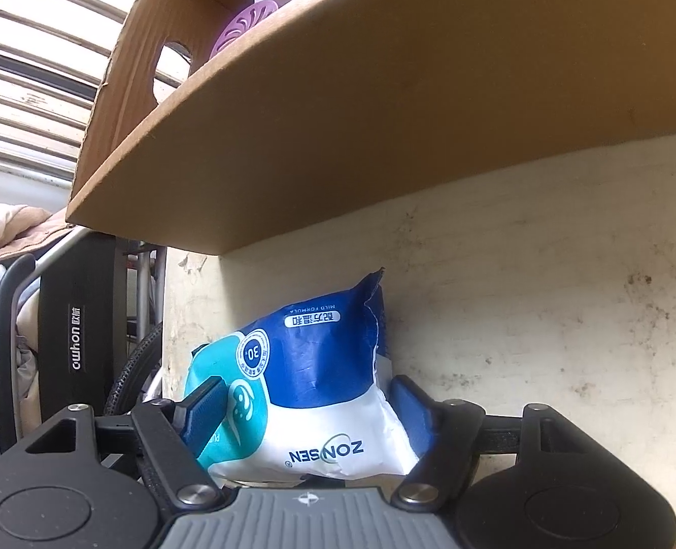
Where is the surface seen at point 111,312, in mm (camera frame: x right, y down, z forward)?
(-323, 53, 464)

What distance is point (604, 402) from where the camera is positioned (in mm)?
109

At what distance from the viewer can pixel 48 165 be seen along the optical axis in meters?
0.983

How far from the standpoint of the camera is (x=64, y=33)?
498 millimetres

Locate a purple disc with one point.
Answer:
(242, 29)

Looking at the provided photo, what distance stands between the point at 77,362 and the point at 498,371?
49.5 cm

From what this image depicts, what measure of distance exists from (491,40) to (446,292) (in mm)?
104

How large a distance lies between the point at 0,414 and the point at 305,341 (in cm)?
43.7

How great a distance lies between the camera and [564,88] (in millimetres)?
93

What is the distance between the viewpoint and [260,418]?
0.377ft

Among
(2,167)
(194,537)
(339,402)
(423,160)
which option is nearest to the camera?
(194,537)

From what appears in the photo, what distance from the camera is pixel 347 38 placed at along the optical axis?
81mm

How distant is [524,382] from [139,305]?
0.548 metres

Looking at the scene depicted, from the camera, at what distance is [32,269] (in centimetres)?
35.9

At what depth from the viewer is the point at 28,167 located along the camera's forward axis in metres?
0.962

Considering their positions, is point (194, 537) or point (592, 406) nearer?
point (194, 537)

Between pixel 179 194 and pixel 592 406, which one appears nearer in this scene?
pixel 592 406

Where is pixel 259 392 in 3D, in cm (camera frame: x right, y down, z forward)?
(-2.6, 3.9, 11.8)
